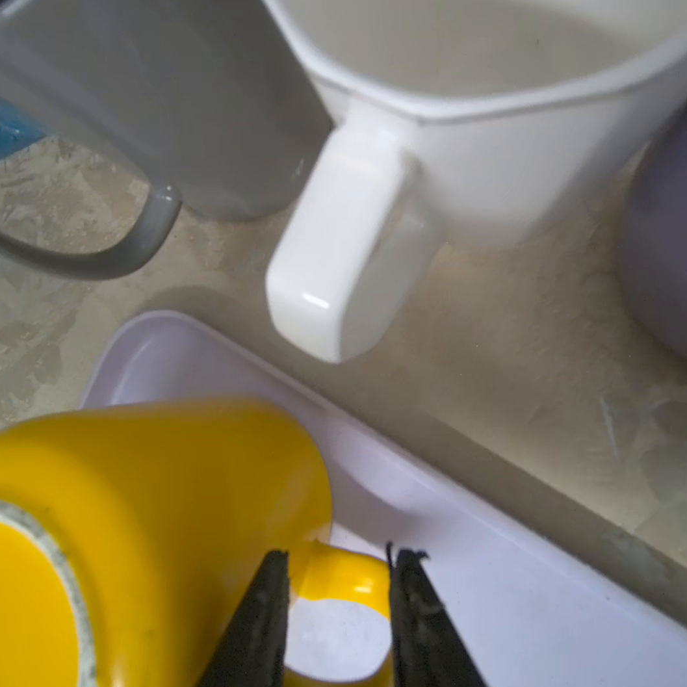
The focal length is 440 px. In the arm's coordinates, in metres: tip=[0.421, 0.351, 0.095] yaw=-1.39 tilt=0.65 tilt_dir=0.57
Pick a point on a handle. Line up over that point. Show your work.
Handle: at (348, 573)
Going straight down, the gripper lands at: (388, 503)
Error right in the image ≈ -0.004 m
Error up in the image ≈ -0.007 m
Image right, in the arm's axes = (cos(yaw), sin(yaw)) = (cos(-1.39), sin(-1.39)) = (0.180, -0.984)
Image up, in the arm's axes = (-sin(yaw), cos(yaw)) = (0.984, 0.180)
Move = error right · image right + error up · image up = -0.004 · (0.180, -0.984) + (-0.007) · (0.984, 0.180) = (-0.008, 0.003) m
New position = tip + move = (0.421, 0.351) + (-0.008, 0.003) = (0.413, 0.354) m
Distance to move = √((-0.008)² + 0.003²) = 0.009 m
Lined up to begin with (within 0.02 m)? 0.009 < 0.02, so yes
